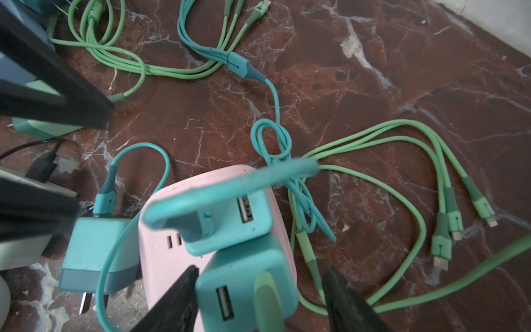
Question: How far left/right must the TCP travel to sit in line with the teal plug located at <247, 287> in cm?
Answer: 0.4 cm left

